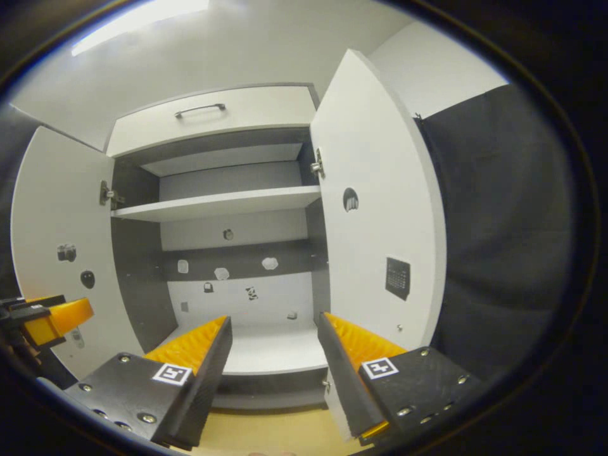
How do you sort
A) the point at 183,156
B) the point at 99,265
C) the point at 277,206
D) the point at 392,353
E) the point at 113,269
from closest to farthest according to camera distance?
the point at 392,353, the point at 99,265, the point at 113,269, the point at 183,156, the point at 277,206

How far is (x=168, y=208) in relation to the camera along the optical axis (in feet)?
1.089

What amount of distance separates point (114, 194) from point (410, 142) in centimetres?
48.5

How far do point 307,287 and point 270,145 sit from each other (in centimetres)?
51.0

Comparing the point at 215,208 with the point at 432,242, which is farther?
the point at 215,208

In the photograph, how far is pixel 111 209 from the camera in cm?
27.1

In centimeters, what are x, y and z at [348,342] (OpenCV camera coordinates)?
(2.9, 7.5, 10.0)

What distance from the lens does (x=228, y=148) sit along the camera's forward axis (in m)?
0.421

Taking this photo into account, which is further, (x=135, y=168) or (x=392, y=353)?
(x=135, y=168)

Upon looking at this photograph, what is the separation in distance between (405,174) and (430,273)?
3.69 inches

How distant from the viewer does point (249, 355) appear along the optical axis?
45.2 centimetres

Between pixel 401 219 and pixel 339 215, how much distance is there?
0.511 feet

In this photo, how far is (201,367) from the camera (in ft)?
0.216

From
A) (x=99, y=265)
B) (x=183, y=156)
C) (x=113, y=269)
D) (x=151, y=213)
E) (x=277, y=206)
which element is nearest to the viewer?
(x=99, y=265)

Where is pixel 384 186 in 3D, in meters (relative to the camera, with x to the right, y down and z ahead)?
(0.083, -0.047, 0.191)

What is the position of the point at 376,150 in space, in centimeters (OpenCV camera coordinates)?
(7.9, -9.1, 18.9)

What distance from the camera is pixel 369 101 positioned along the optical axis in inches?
6.61

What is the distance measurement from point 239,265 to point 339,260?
0.391 metres

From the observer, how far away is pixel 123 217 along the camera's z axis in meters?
0.313

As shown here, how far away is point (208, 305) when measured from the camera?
0.584 metres

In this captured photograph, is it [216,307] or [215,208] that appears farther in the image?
[216,307]

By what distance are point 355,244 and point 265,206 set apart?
0.309 meters

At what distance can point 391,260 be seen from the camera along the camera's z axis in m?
0.192
